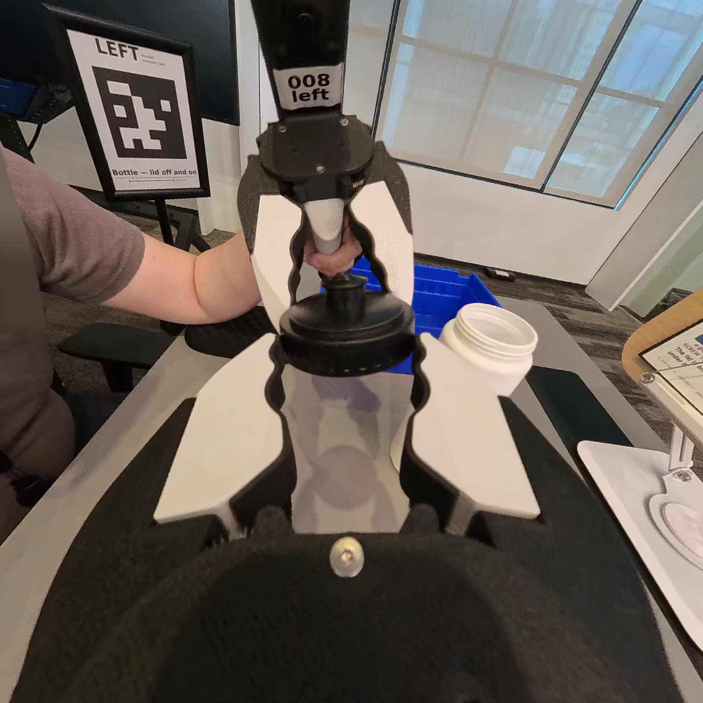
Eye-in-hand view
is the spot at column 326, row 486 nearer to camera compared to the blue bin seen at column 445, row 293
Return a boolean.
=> true
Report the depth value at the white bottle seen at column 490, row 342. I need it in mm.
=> about 209 millimetres
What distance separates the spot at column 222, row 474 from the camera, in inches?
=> about 2.7 inches
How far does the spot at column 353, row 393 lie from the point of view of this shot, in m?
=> about 0.422 metres
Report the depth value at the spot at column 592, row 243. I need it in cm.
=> about 281.5 centimetres
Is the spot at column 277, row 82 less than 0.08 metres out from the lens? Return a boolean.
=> false
